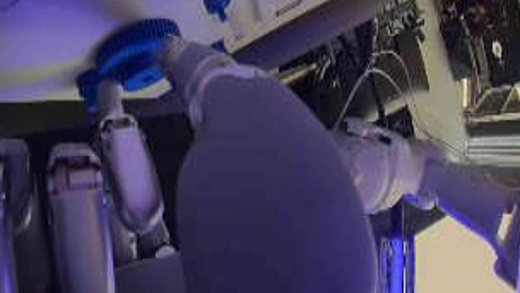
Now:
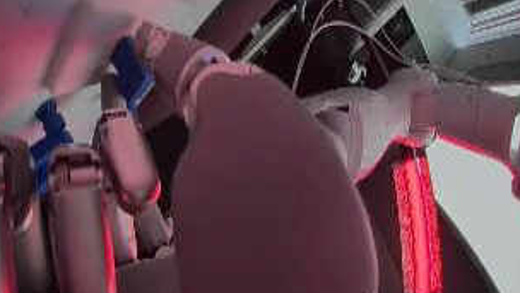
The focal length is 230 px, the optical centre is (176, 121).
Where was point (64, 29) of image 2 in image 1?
out of view
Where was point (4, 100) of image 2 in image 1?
out of view
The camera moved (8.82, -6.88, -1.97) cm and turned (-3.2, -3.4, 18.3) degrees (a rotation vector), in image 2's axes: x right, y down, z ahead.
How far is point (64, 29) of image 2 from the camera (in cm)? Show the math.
Match in image 1: out of view, so can't triangulate
Depth by eye ≈ 9.5 cm
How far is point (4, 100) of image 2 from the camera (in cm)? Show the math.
Match in image 1: out of view, so can't triangulate
Depth by eye ≈ 9.4 cm
